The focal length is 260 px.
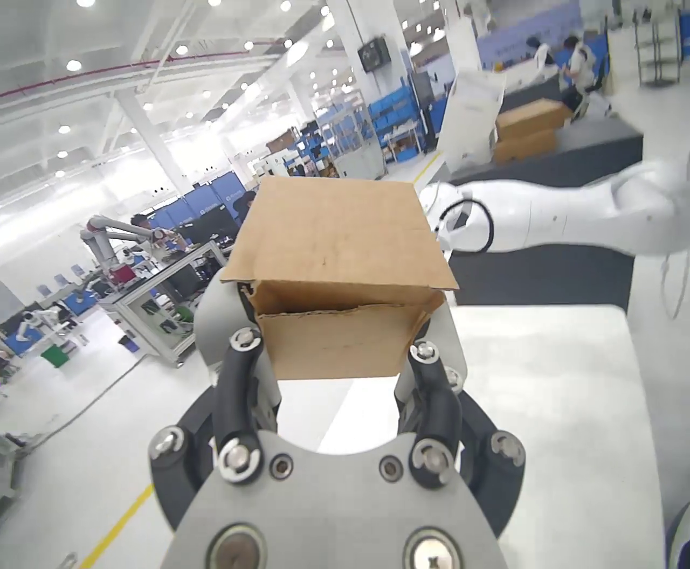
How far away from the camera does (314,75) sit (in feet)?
22.508

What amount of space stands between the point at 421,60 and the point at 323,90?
8.711 ft

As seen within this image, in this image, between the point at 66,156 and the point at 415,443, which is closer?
the point at 415,443

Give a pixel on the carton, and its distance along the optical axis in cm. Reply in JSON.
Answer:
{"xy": [333, 268], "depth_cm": 9.7}

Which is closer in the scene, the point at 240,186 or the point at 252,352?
the point at 252,352

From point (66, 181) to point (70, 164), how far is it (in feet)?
1.606

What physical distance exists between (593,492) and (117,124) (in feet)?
29.475

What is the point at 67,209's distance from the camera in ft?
18.925

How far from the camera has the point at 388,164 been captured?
7061mm

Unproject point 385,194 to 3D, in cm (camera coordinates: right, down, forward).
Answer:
(2.5, -4.9, 13.3)

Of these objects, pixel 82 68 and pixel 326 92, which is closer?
pixel 82 68

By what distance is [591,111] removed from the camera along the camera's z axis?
3402 mm

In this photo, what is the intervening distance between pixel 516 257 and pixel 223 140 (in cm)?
837.3

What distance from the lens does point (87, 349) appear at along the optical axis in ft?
16.451

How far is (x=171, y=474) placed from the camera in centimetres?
6.4

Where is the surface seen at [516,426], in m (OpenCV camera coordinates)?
(0.341, 0.262, 0.469)

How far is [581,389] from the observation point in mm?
463

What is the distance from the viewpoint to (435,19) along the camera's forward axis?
5.761 metres
